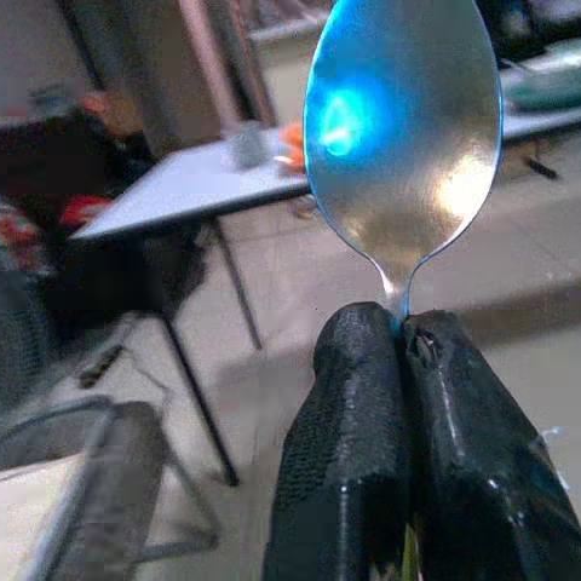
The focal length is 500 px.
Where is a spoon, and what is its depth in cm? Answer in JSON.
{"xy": [402, 127], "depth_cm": 11.1}
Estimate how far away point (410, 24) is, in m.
0.107
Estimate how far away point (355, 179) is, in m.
0.115
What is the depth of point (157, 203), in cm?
86.0
